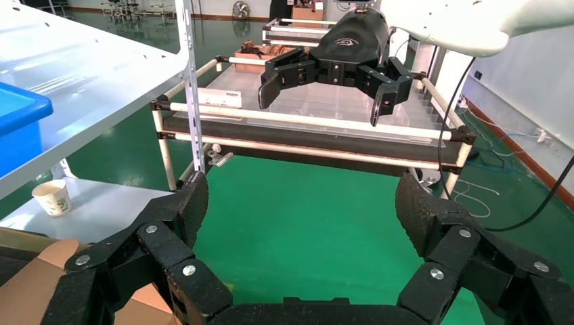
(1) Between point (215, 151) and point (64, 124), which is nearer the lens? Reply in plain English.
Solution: The closer one is point (64, 124).
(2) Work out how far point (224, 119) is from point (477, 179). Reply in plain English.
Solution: ~194.4 cm
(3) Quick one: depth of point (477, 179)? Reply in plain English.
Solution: About 212.2 cm.
